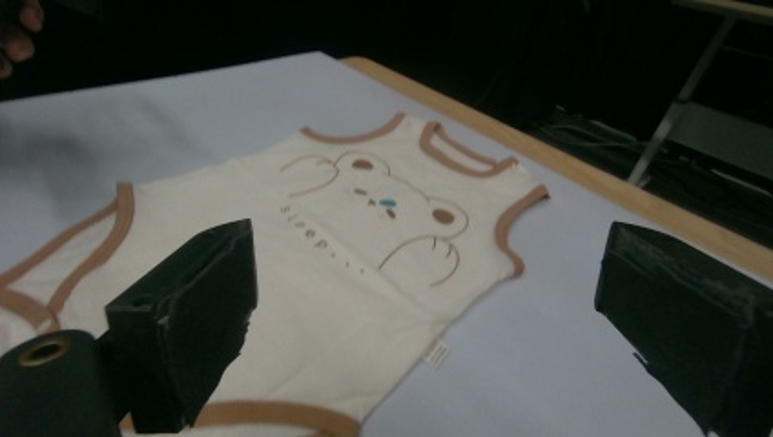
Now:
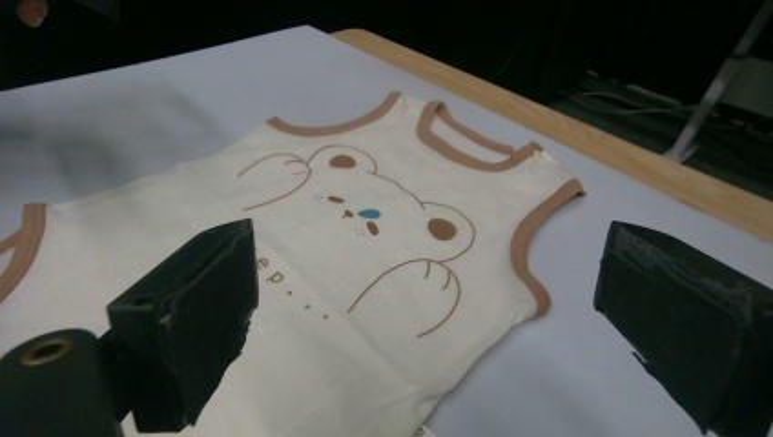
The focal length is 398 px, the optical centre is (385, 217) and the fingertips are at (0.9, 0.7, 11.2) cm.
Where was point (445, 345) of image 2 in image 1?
[450, 291]
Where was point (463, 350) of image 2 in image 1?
[463, 294]
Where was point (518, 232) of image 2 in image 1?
[500, 220]
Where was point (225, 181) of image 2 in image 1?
[271, 174]
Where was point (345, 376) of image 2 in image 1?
[379, 308]
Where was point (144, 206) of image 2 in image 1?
[211, 190]
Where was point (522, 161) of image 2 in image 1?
[502, 170]
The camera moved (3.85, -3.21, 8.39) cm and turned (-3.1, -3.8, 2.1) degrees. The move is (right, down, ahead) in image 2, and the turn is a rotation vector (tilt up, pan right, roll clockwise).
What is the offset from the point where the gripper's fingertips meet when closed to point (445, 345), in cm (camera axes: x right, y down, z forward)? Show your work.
Same point in image 1: (450, 291)
Lens distortion: small
With the camera's turn undone = (450, 291) rotated by (3.1, 3.8, -2.1) degrees = (479, 267)
Shift in y = 267 - 345 = -78 px
Pixels from centre = 267 - 217 = 50 px
Depth = (focal length * move down - pixels from centre * move ahead) / shift = (398 * (-3.21) - 50 * 8.39) / (-78) = (-1277.58 - 419.5) / (-78) = -1697.08 / (-78) = 21.8 cm
Right of the camera = (x - centre x) * depth / focal length = (445 - 385) * 21.8 / 398 = 3.3 cm
Down from the camera = (y - centre y) * depth / focal length = (345 - 217) * 21.8 / 398 = 7.0 cm
From the fingertips = (right, down, depth) - fingertips = (3.3, 7.0, 21.8) - (0.9, 0.7, 11.2) = (2.4, 6.3, 10.6) cm
Between the fingers? no
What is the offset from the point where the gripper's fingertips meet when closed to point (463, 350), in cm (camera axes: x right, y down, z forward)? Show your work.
Same point in image 1: (463, 294)
Lens distortion: small
With the camera's turn undone = (463, 294) rotated by (3.1, 3.8, -2.1) degrees = (492, 269)
Shift in y = 269 - 350 = -81 px
Pixels from centre = 269 - 217 = 52 px
Depth = (focal length * move down - pixels from centre * move ahead) / shift = (398 * (-3.21) - 52 * 8.39) / (-81) = (-1277.58 - 436.28) / (-81) = -1713.86 / (-81) = 21.2 cm
Right of the camera = (x - centre x) * depth / focal length = (463 - 385) * 21.2 / 398 = 4.2 cm
Down from the camera = (y - centre y) * depth / focal length = (350 - 217) * 21.2 / 398 = 7.1 cm
From the fingertips = (right, down, depth) - fingertips = (4.2, 7.1, 21.2) - (0.9, 0.7, 11.2) = (3.3, 6.4, 10.0) cm
Between the fingers? no
